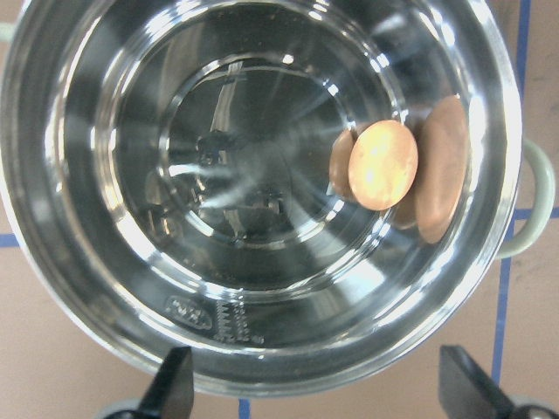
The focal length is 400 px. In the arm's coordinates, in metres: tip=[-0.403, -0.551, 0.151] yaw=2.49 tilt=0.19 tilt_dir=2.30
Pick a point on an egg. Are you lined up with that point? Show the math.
Egg: at (383, 159)
Going straight down, the gripper lands at: (265, 267)
Offset right in the picture ~ 0.064 m
Offset up in the picture ~ 0.076 m
Picture right, in the arm's axes = (cos(yaw), sin(yaw)) = (cos(2.49), sin(2.49)) = (-0.795, 0.606)
Picture up, in the arm's axes = (-sin(yaw), cos(yaw)) = (-0.606, -0.795)
Move = offset right * picture right + offset up * picture up = 0.064 * (-0.795, 0.606) + 0.076 * (-0.606, -0.795) = (-0.097, -0.022) m
Target = tip + move = (-0.403, -0.551) + (-0.097, -0.022) = (-0.500, -0.573) m
Distance to move = sqrt((-0.097)**2 + (-0.022)**2) = 0.099 m
Lined up (within 0.02 m)? 0.099 >= 0.02, so no
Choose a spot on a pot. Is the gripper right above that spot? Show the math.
Pot: at (169, 128)
Going straight down, the gripper lands at: (265, 267)
Offset right in the picture ~ -0.063 m
Offset up in the picture ~ 0.097 m
Picture right, in the arm's axes = (cos(yaw), sin(yaw)) = (cos(2.49), sin(2.49)) = (-0.795, 0.606)
Picture up, in the arm's axes = (-sin(yaw), cos(yaw)) = (-0.606, -0.795)
Move = offset right * picture right + offset up * picture up = -0.063 * (-0.795, 0.606) + 0.097 * (-0.606, -0.795) = (-0.009, -0.115) m
Target = tip + move = (-0.403, -0.551) + (-0.009, -0.115) = (-0.412, -0.666) m
Distance to move = sqrt((-0.009)**2 + (-0.115)**2) = 0.115 m
Lined up (within 0.02 m)? 0.115 >= 0.02, so no
